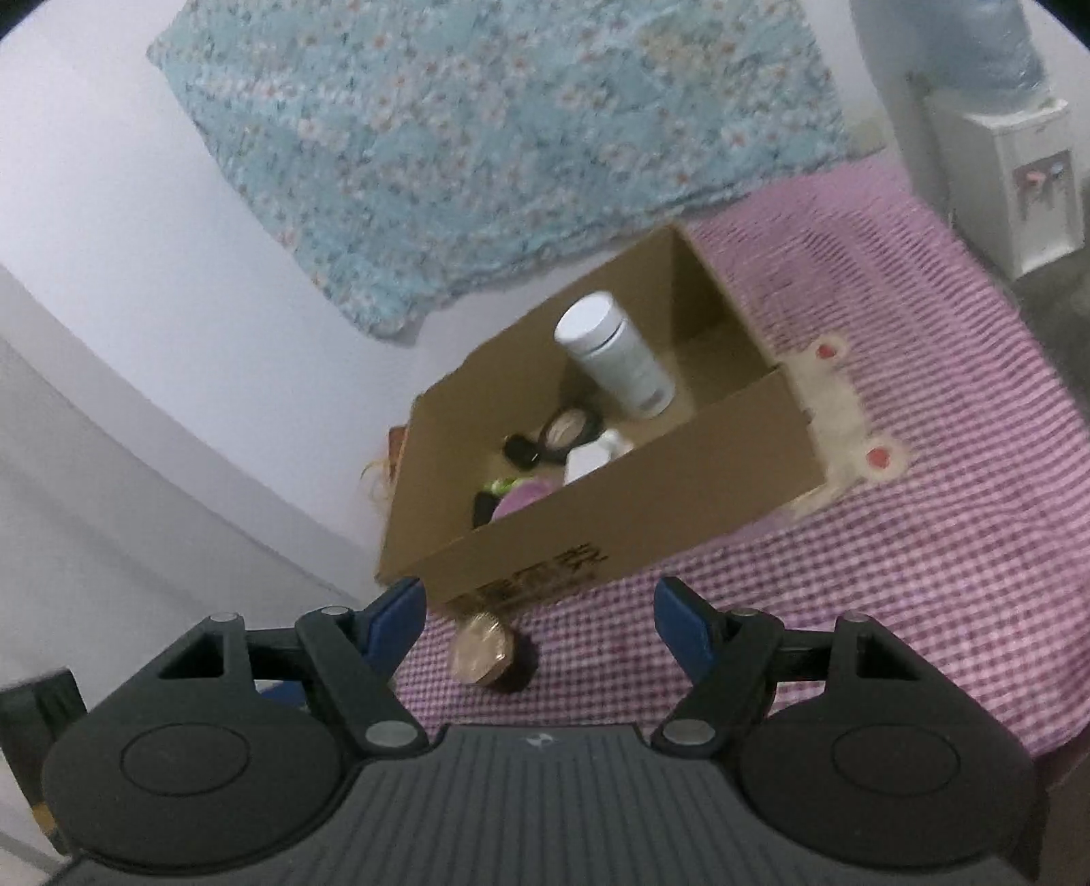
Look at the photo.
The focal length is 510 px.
### How far is the floral cloth at (426, 148) from me, looking through this camera? I need it in millimeters.
849 millimetres

### I'd like to know the distance between the floral cloth at (426, 148) and the white-capped bottle at (603, 339). I need it in millimeters.
770 millimetres

### How far does the white-capped bottle at (603, 339) extend at its longest? I need it in millimeters.
111 millimetres

